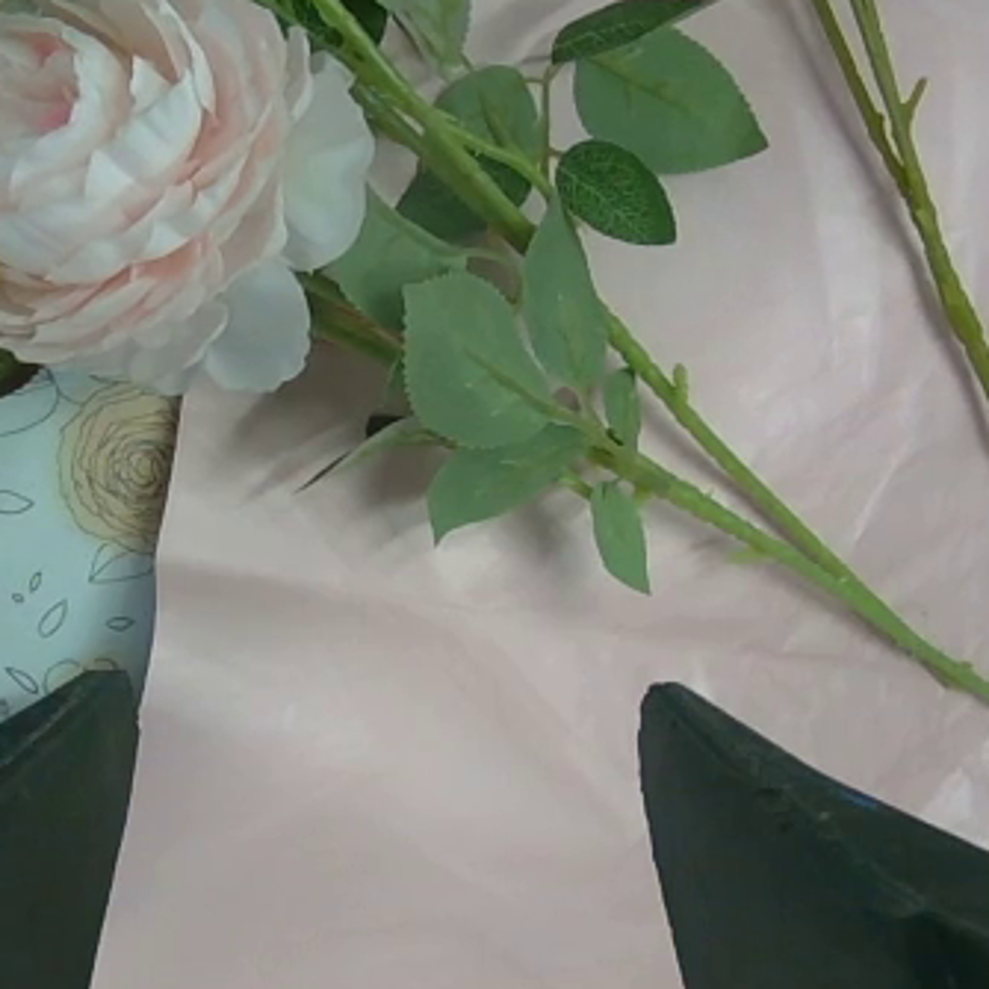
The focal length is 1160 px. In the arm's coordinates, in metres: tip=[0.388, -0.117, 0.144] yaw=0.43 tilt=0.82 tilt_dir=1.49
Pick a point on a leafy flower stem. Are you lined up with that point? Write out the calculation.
Leafy flower stem: at (884, 110)
Spot straight below the gripper: (130, 550)
Error right in the image ≈ 0.217 m
Error up in the image ≈ 0.111 m
Image right, in the arm's axes = (cos(yaw), sin(yaw)) = (cos(0.43), sin(0.43)) = (0.909, 0.417)
Image up, in the arm's axes = (-sin(yaw), cos(yaw)) = (-0.417, 0.909)
Move = error right × image right + error up × image up = 0.217 × (0.909, 0.417) + 0.111 × (-0.417, 0.909) = (0.151, 0.191) m
New position = tip + move = (0.388, -0.117) + (0.151, 0.191) = (0.539, 0.074) m
Distance to move = √(0.151² + 0.191²) = 0.243 m
Lined up (within 0.02 m)? 0.243 ≥ 0.02, so no
